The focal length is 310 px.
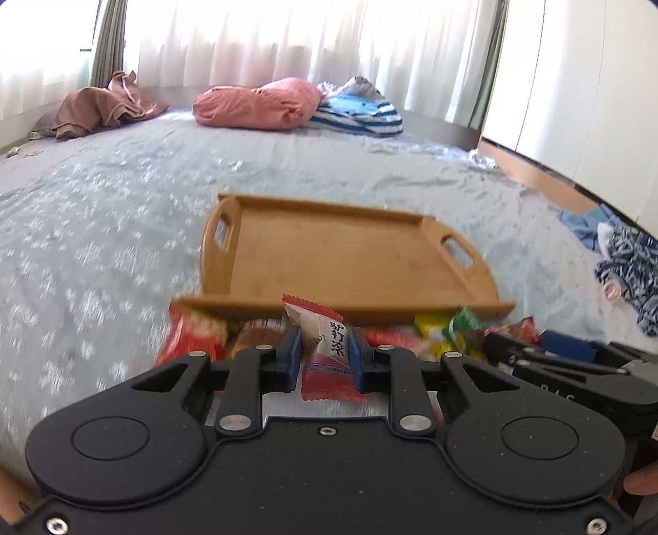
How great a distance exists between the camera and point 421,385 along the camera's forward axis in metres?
0.074

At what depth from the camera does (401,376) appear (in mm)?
81

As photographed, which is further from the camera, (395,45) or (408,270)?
(395,45)

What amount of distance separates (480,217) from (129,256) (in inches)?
27.55

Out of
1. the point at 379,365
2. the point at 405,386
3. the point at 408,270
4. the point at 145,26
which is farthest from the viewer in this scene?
the point at 145,26

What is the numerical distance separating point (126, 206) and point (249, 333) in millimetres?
325

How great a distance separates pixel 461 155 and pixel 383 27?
2.831ft

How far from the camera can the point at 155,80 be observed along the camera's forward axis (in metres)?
1.335

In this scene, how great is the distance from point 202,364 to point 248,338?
159 mm

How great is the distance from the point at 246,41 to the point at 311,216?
147.7 centimetres

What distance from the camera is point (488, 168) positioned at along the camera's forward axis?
128.1cm

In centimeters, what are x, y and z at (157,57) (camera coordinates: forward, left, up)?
(126.9, 97.3, 115.5)

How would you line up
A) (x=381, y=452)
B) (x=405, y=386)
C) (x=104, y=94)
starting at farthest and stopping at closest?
(x=104, y=94), (x=405, y=386), (x=381, y=452)

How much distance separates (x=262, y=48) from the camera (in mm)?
1374

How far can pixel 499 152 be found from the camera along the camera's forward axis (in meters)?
1.412

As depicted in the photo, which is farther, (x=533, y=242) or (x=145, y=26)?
(x=145, y=26)

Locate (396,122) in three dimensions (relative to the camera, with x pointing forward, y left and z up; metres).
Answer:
(1.338, -0.328, 0.651)

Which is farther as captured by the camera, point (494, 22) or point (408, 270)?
point (494, 22)

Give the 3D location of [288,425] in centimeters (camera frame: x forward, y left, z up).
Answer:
(6.0, 0.9, -3.6)

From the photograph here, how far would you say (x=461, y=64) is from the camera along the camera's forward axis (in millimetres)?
1491

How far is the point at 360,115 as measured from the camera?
4.276 feet

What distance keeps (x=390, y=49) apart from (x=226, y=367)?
6.140 ft

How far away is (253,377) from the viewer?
0.260 feet
